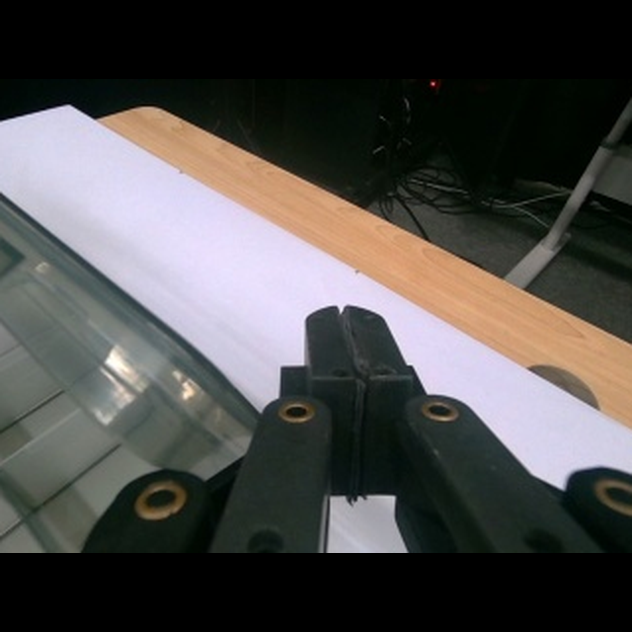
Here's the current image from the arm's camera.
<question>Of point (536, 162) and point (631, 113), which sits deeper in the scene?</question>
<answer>point (536, 162)</answer>
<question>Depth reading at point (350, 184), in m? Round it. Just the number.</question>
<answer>1.5</answer>
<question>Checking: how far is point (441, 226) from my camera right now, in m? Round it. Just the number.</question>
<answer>1.6</answer>
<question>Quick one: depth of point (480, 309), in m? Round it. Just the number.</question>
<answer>0.3</answer>
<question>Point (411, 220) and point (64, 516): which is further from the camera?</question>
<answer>point (411, 220)</answer>
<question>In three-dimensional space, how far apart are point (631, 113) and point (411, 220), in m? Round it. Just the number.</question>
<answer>0.7</answer>
